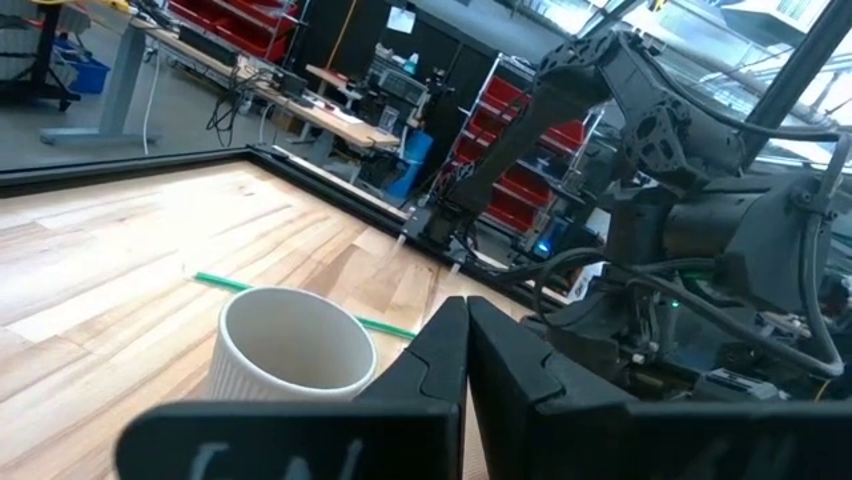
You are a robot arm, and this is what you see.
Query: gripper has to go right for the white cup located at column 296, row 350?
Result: no
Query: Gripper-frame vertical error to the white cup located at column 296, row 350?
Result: The gripper should go 93 millimeters down.
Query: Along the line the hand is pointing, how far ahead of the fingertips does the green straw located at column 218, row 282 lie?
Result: 281 millimeters ahead.
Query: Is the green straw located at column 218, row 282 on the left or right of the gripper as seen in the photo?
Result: For the green straw located at column 218, row 282, it's left.
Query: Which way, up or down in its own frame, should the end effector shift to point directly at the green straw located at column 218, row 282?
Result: Shift down.
